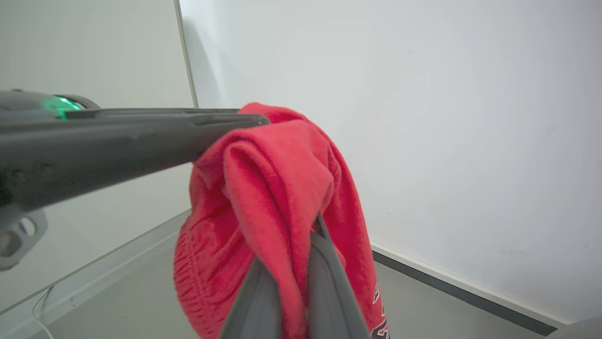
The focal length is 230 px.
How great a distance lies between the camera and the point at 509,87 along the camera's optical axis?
318 millimetres

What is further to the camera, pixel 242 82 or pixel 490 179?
pixel 242 82

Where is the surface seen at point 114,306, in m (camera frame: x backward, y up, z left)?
(-0.527, -0.282, 0.439)

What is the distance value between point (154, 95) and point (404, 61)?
61.3 centimetres

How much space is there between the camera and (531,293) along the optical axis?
399 mm

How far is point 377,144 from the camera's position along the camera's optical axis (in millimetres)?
471

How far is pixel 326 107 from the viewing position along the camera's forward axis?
511 millimetres

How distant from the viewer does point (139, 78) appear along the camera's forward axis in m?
0.57

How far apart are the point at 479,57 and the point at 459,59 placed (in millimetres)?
26

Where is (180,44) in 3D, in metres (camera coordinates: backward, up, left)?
(-0.635, 0.401, 0.337)

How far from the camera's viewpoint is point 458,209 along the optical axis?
16.79 inches

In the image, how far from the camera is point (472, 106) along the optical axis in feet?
1.16

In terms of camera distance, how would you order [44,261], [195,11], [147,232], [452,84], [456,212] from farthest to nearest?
[147,232] > [195,11] > [44,261] > [456,212] > [452,84]

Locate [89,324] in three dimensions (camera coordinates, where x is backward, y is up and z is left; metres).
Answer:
(-0.485, -0.304, 0.468)

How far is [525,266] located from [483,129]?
261mm

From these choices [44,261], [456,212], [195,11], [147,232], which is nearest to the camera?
[456,212]

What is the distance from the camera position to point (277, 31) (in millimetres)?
504

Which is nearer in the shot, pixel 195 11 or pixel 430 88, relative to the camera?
pixel 430 88

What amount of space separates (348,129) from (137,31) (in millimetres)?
559

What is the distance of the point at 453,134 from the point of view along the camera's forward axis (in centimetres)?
38.5

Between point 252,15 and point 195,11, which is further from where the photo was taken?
point 195,11

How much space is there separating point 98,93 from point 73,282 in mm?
478

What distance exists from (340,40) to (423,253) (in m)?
0.47
